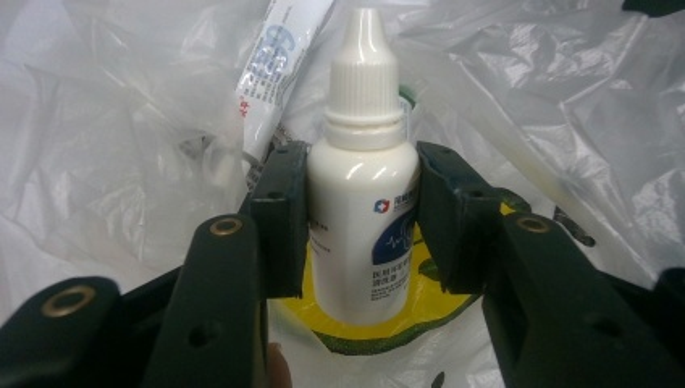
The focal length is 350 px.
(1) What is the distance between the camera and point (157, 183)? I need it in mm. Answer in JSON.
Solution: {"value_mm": 174}
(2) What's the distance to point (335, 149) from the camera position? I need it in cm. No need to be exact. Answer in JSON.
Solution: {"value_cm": 10}
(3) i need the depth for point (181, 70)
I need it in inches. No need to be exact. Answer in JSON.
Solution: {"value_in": 7}
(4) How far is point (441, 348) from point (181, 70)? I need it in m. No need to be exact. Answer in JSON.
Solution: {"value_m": 0.19}
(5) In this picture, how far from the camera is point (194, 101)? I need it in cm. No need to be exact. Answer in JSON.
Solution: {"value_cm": 18}
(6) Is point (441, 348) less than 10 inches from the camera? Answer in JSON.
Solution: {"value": true}
